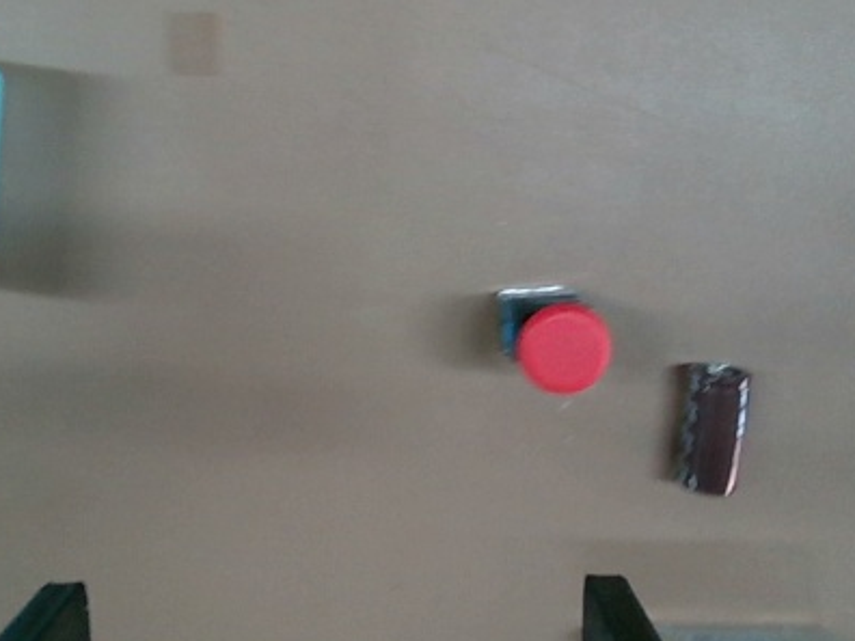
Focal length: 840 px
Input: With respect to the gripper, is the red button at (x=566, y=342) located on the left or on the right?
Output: right
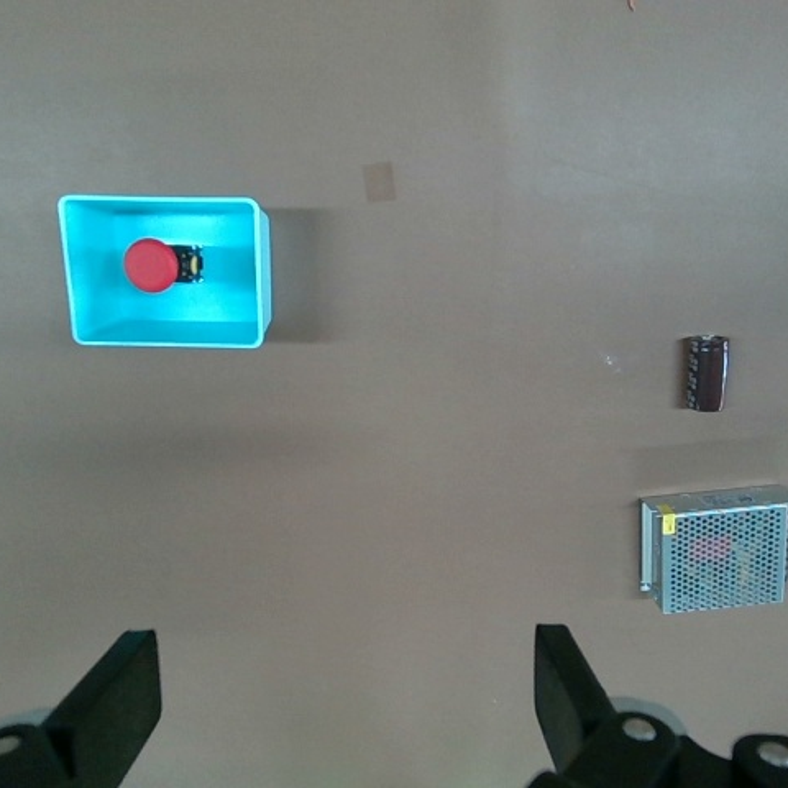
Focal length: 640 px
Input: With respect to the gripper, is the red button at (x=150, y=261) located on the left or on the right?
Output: left
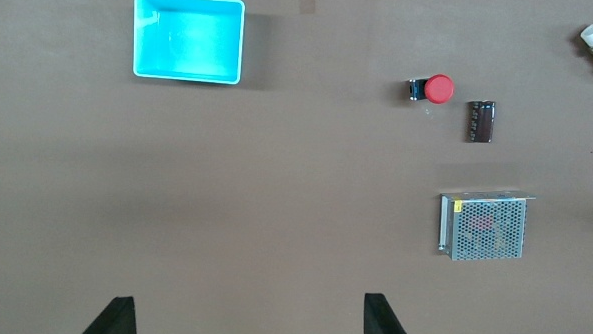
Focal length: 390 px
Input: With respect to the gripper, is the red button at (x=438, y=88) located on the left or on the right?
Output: right
